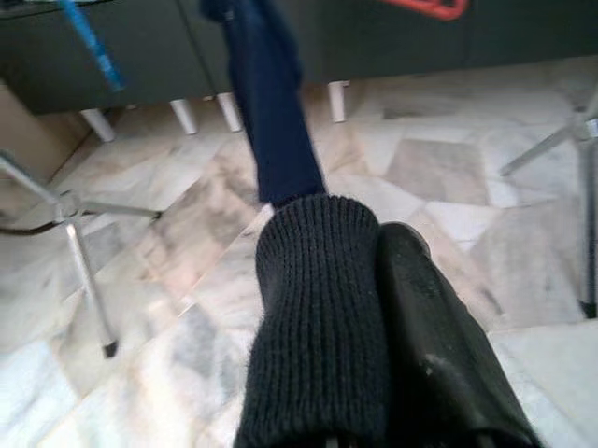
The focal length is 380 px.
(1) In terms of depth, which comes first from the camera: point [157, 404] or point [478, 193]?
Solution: point [157, 404]
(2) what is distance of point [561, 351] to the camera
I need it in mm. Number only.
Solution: 762
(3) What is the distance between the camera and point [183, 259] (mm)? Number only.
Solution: 1098
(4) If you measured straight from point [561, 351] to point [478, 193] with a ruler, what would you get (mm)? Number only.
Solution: 435
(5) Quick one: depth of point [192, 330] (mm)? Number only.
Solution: 945
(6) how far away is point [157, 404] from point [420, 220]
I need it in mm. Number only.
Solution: 779
